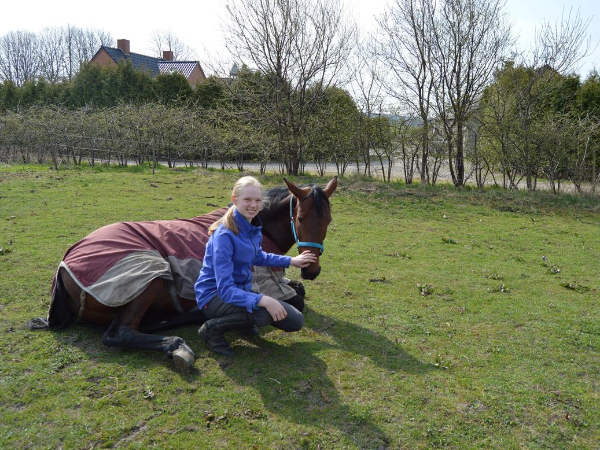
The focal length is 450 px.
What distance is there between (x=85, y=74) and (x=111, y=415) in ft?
103

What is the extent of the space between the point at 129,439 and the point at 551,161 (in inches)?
546

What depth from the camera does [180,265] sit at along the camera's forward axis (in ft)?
13.6

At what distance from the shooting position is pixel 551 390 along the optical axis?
3.46m

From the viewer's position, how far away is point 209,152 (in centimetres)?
1939

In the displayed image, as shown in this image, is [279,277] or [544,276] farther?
[544,276]

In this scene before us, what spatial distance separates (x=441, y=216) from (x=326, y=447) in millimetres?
9142

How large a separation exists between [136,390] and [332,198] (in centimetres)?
955

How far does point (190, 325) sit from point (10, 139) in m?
18.8

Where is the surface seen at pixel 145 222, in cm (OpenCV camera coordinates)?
(-158, -2, 463)

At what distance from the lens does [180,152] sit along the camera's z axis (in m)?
18.8

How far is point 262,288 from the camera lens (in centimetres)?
416

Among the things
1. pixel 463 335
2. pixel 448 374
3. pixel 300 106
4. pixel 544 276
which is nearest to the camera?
pixel 448 374

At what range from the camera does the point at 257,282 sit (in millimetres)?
4149

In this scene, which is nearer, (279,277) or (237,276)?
(237,276)

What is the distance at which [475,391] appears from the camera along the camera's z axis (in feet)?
11.2

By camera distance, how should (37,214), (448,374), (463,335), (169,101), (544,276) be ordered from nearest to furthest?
(448,374) → (463,335) → (544,276) → (37,214) → (169,101)

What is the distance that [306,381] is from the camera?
347 cm

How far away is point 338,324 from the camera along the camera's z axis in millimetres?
4617

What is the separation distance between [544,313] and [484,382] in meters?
2.03

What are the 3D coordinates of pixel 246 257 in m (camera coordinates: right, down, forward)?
(-0.43, 0.27, 3.69)

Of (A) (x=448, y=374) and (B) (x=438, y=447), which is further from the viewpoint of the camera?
(A) (x=448, y=374)

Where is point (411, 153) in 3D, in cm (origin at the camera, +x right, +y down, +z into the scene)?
(366, -236, 1504)
